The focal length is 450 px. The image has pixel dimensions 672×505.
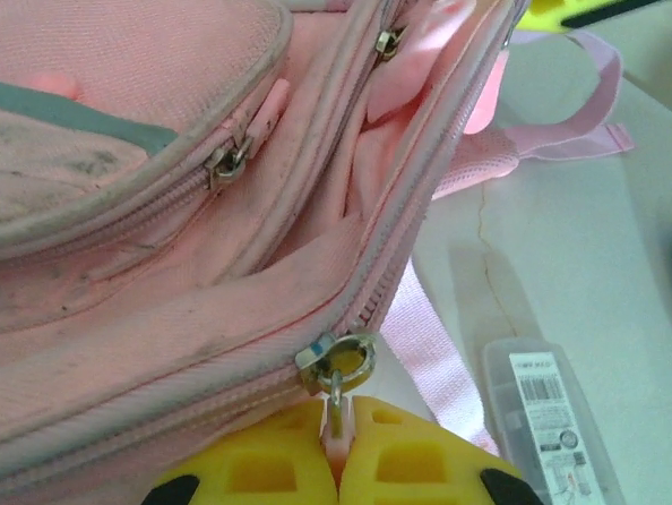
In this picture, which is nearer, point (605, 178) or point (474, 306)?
point (474, 306)

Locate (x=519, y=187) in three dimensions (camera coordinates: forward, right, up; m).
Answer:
(0.296, 0.122, 0.043)

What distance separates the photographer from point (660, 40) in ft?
1.415

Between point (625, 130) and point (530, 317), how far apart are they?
0.723 ft

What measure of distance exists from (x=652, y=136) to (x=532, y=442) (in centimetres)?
30.6

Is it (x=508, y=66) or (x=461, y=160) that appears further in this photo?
(x=508, y=66)

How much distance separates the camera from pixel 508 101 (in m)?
0.345

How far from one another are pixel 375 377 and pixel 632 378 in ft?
0.478

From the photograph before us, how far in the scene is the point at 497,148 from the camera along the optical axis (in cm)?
29.1

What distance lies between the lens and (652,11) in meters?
0.426

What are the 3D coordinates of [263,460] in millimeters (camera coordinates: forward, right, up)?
(71, -12, -33)

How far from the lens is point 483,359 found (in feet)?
0.728

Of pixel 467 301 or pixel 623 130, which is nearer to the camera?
pixel 467 301

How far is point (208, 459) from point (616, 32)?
55.3cm

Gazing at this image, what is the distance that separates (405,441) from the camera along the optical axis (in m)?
0.072

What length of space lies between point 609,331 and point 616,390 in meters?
0.034

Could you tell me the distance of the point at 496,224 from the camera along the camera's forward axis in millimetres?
273

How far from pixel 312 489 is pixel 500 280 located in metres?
0.216

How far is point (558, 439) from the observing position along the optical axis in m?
0.191

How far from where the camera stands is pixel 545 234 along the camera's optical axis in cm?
27.9

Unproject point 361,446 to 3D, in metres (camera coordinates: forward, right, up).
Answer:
(0.071, 0.004, -0.031)

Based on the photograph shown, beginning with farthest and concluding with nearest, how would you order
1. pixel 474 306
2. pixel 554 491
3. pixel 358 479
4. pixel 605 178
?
pixel 605 178
pixel 474 306
pixel 554 491
pixel 358 479

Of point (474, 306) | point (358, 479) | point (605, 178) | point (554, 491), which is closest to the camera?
point (358, 479)
